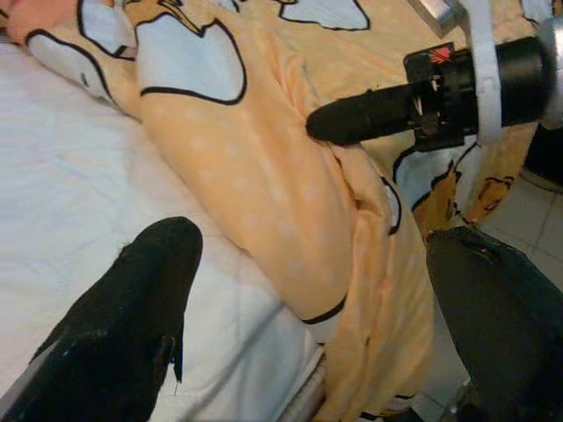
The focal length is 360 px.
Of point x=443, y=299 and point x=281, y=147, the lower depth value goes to point x=443, y=299.
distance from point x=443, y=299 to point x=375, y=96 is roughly 162 millimetres
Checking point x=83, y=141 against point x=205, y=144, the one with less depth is point x=205, y=144.
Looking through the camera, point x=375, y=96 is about 222 millimetres away.
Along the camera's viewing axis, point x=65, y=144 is 318 millimetres out.
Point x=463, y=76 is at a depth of 192 millimetres.
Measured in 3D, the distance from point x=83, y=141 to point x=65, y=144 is 15 millimetres.
